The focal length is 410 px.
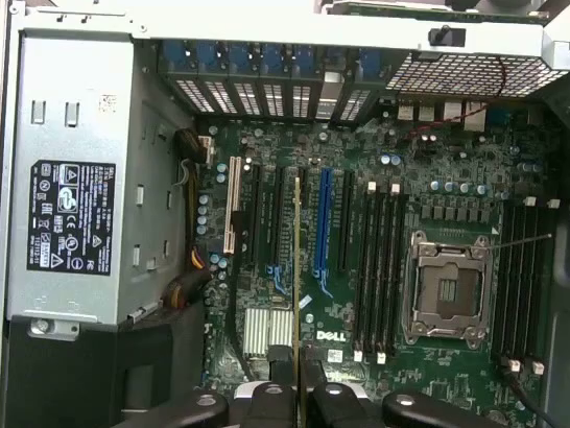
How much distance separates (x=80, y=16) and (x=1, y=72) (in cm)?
23.6

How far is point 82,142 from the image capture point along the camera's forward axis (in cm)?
23.1

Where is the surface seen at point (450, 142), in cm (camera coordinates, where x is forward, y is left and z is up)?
(37.1, -14.7, 6.3)

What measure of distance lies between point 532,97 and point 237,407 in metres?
0.340

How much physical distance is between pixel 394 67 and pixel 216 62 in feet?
0.363

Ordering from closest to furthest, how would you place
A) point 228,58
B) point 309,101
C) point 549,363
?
point 228,58 → point 309,101 → point 549,363

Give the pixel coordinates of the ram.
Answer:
(297, 277)

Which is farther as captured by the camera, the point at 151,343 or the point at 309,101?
the point at 309,101

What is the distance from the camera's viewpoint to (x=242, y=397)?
10.6 centimetres

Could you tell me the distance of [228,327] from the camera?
372 millimetres

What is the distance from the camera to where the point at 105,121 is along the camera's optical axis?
0.760ft

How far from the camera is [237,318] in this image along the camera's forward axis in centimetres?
37.1

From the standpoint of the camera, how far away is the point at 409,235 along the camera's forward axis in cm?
37.0

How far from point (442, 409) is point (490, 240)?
0.311 metres

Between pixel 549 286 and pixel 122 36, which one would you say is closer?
pixel 122 36

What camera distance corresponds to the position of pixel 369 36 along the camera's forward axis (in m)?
0.225

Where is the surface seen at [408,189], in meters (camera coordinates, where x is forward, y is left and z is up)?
(0.358, -0.107, 0.021)

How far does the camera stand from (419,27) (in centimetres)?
22.5
